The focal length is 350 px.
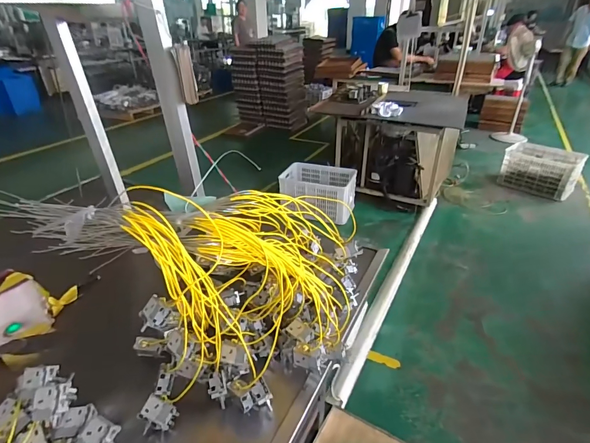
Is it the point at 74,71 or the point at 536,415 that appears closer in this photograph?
the point at 74,71

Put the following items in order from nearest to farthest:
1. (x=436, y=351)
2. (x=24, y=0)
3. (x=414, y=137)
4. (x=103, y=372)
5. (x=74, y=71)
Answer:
(x=103, y=372) < (x=24, y=0) < (x=74, y=71) < (x=436, y=351) < (x=414, y=137)

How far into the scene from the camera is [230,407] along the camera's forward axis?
1.913 feet

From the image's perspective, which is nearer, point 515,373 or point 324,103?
point 515,373

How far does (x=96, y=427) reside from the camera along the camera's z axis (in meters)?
0.472

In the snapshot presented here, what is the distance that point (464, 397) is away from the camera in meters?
1.348

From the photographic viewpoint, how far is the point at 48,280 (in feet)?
3.357

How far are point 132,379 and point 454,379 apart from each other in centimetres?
125.7

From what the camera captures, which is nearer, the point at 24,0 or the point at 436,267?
the point at 24,0

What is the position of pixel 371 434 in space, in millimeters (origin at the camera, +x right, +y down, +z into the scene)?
(265, 743, 1213)

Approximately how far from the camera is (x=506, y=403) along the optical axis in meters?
1.271

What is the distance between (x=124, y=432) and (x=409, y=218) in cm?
211.0

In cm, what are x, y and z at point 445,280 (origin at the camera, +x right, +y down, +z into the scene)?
(75.0, 29.3, 174.0)

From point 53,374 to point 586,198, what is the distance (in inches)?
106.85

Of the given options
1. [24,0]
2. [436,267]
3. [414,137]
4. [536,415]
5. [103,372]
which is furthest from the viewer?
[414,137]

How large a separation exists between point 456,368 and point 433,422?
10.07 inches

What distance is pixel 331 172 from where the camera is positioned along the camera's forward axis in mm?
2550

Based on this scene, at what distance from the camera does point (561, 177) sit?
218.7 centimetres

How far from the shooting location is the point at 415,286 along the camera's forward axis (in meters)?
1.728

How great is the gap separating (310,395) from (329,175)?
205.4 centimetres

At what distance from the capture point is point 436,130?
6.810 feet

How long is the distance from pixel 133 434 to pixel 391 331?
1.271 meters

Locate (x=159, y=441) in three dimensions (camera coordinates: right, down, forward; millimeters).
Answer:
(-214, 348, 552)
